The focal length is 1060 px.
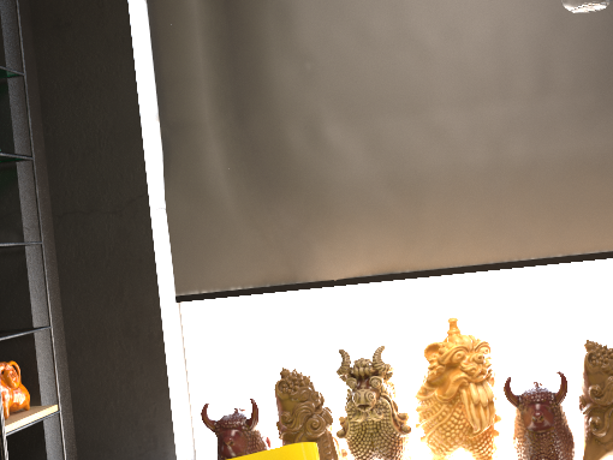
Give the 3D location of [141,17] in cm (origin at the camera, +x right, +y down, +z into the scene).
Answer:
(-72, -93, 468)

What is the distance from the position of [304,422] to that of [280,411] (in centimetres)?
10

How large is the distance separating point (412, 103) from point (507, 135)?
0.40 metres

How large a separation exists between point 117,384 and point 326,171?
50.3 inches

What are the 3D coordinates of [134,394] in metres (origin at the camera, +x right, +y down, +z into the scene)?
(-0.73, 0.70, 4.53)

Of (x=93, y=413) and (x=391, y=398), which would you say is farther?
(x=93, y=413)

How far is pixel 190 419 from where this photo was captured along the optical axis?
475cm

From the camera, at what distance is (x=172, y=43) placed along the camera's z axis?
177 inches

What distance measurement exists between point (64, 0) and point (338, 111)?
4.21 feet

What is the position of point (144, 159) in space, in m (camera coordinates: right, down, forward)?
(-0.68, -0.30, 4.52)

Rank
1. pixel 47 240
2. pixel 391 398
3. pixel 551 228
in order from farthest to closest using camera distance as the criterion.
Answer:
pixel 47 240 > pixel 551 228 > pixel 391 398

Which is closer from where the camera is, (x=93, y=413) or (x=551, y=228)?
(x=551, y=228)

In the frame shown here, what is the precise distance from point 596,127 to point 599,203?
0.99ft

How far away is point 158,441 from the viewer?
452 centimetres

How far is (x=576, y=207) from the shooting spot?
4.22 metres

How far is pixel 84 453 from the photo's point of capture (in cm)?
457

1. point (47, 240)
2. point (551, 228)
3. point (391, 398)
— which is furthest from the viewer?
point (47, 240)

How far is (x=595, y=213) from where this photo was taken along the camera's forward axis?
13.8ft

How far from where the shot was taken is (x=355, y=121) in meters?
4.36

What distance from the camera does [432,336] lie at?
460cm

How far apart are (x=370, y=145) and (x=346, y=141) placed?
10cm

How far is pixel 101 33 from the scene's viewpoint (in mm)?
4549

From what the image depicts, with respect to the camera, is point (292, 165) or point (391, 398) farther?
point (292, 165)
